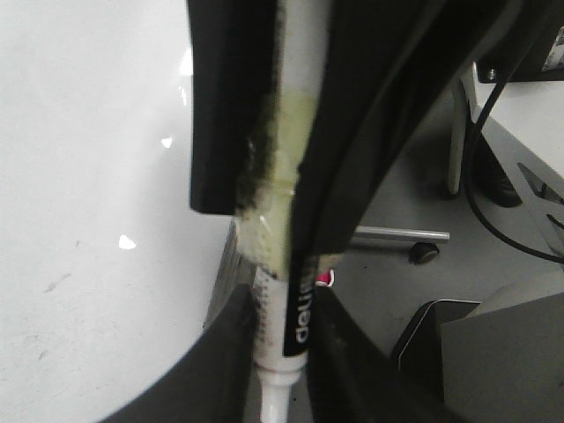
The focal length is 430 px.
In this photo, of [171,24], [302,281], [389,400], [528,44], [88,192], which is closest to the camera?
[389,400]

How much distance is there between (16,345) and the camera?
163 mm

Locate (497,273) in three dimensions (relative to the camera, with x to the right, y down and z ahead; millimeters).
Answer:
(525, 195, 1069)

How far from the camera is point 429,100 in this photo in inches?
3.32

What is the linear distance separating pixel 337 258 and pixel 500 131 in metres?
0.34

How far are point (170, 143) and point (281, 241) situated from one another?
0.506ft

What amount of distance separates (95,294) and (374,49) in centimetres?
15.9

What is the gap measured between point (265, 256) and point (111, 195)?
13.4cm

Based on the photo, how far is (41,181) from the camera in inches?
7.41

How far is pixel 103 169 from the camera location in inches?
8.09

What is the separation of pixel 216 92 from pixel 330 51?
26mm

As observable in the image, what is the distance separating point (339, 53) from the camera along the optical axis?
0.276 ft

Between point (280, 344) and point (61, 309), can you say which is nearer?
point (280, 344)

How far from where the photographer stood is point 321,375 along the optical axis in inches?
3.48

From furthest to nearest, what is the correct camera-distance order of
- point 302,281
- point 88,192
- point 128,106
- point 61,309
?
point 128,106 > point 88,192 > point 61,309 > point 302,281

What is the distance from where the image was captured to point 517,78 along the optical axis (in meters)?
0.39

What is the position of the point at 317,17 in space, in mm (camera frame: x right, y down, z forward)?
(7, -36, 88)

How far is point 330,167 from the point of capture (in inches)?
3.47

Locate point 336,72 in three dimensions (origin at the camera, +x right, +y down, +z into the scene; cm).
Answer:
(1.1, -2.4, 8.6)

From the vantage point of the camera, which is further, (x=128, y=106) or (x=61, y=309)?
(x=128, y=106)

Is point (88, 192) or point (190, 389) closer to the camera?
point (190, 389)

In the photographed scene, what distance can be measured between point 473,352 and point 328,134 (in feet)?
2.33

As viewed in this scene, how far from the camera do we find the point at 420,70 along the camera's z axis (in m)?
0.09
